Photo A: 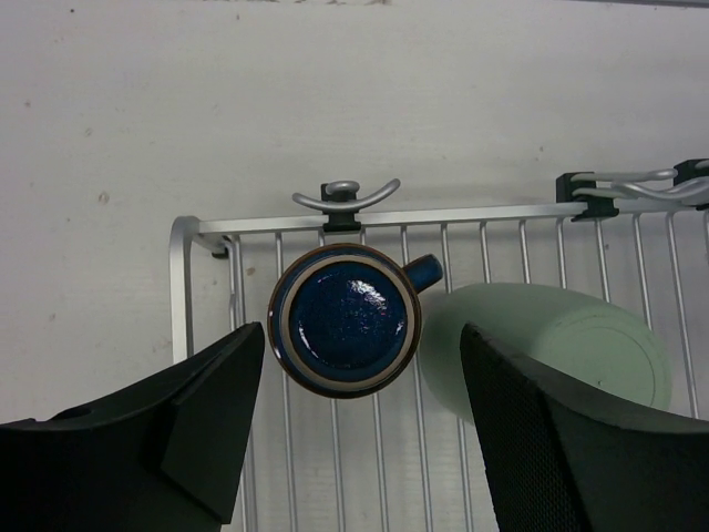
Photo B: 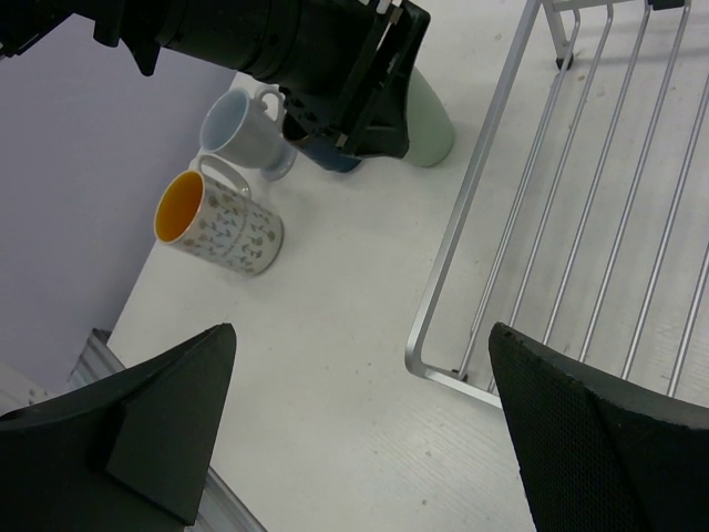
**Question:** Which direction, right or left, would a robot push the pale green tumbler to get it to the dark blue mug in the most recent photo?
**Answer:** Left.

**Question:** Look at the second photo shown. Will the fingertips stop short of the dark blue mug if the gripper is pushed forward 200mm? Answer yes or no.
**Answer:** Yes.

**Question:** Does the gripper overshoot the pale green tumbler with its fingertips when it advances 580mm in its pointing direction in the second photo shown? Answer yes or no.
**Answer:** Yes.

